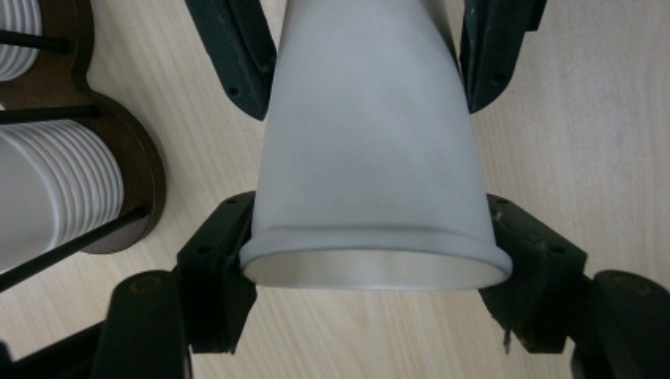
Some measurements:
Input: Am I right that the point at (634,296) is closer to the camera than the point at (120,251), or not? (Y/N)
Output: Y.
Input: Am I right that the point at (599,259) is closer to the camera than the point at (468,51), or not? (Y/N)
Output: N.
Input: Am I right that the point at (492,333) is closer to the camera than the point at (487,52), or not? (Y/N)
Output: N.
